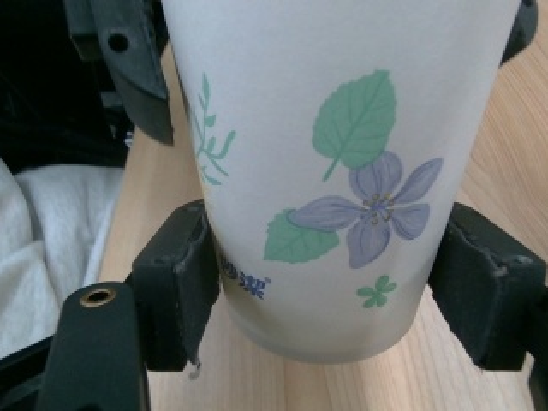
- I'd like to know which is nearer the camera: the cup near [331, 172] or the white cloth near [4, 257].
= cup
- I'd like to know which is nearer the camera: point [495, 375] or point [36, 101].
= point [495, 375]
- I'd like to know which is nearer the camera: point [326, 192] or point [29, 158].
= point [326, 192]
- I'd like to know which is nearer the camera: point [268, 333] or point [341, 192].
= point [341, 192]
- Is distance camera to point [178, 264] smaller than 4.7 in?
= yes
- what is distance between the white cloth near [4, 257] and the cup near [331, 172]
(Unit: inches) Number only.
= 10.4
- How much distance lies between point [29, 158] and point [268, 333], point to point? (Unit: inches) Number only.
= 12.1
